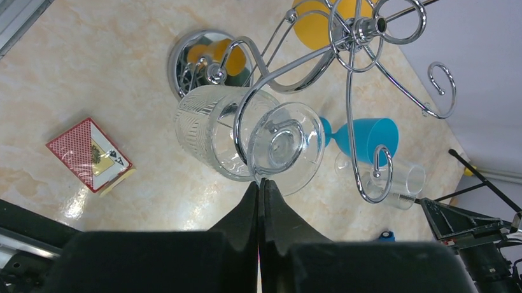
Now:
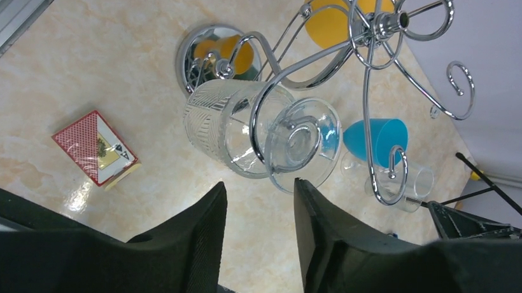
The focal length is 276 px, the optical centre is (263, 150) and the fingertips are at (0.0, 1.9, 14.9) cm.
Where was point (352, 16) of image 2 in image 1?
[333, 22]
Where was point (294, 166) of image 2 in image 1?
[277, 168]
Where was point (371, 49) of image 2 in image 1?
[352, 53]
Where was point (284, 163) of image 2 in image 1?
[267, 166]
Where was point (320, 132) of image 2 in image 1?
[302, 135]
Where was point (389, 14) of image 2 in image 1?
[368, 19]
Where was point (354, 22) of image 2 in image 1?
[336, 27]
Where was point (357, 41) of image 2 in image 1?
[339, 45]
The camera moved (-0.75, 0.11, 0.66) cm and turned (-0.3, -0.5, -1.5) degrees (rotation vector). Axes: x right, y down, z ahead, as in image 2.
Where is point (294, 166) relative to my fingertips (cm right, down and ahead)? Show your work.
Match in image 1: (277, 168)
Lens distortion: small
Corrected for the turn = (277, 168) rotated by (0.3, 0.5, 1.5) degrees = (279, 167)
Shift in x = 279 - 294 = -15 px
Pixels from centre = 279 - 263 = 16 px
Depth = (focal length * move right - pixels from centre * move ahead) / shift = (276 * (-0.75) - 16 * 0.66) / (-15) = (-207 - 10.56) / (-15) = -217.56 / (-15) = 14.5 cm
Right of the camera = (x - centre x) * depth / focal length = (294 - 263) * 14.5 / 276 = 1.6 cm
Down from the camera = (y - centre y) * depth / focal length = (166 - 150) * 14.5 / 276 = 0.8 cm
Offset = (right, down, depth) - fingertips = (1.6, 0.8, 14.5) - (0.0, 1.9, 14.9) = (1.6, -1.1, -0.4) cm
Between the fingers? maybe
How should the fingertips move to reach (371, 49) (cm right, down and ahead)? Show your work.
Match in image 1: (352, 53)
Lens distortion: small
Corrected for the turn = (352, 53) rotated by (0.3, 0.5, 1.5) degrees = (357, 53)
Shift in x = 357 - 371 = -14 px
Pixels from centre = 357 - 263 = 94 px
Depth = (focal length * move right - pixels from centre * move ahead) / shift = (276 * (-0.75) - 94 * 0.66) / (-14) = (-207 - 62.04) / (-14) = -269.04 / (-14) = 19.2 cm
Right of the camera = (x - centre x) * depth / focal length = (371 - 263) * 19.2 / 276 = 7.5 cm
Down from the camera = (y - centre y) * depth / focal length = (49 - 150) * 19.2 / 276 = -7.0 cm
Offset = (right, down, depth) - fingertips = (7.5, -7.0, 19.2) - (0.0, 1.9, 14.9) = (7.5, -8.9, 4.3) cm
Between the fingers? no
